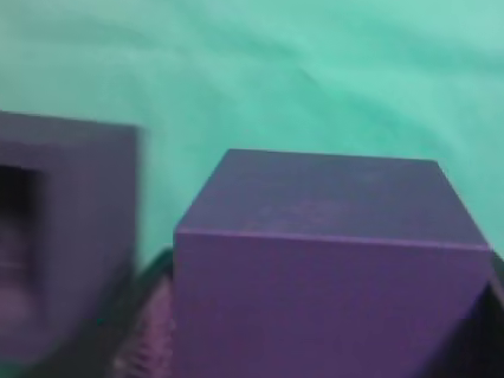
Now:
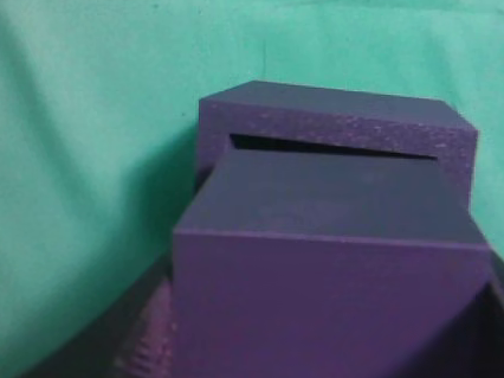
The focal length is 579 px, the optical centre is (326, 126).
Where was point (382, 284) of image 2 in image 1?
moved
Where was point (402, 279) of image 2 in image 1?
moved
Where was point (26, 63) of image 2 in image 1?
out of view
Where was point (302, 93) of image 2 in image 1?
[8, 118]
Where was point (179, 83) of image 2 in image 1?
out of view
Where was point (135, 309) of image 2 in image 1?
on the gripper
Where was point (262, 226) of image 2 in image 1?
moved
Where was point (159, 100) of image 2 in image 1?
out of view
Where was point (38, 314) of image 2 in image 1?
out of view
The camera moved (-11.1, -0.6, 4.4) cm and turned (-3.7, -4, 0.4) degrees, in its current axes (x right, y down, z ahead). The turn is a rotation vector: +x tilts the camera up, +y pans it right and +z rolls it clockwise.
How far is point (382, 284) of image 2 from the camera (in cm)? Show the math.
Same point in image 1: it moved, so can't triangulate
Estimated depth ≈ 9.7 cm
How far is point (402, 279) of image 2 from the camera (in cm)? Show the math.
Same point in image 1: it moved, so can't triangulate
Estimated depth ≈ 9.7 cm
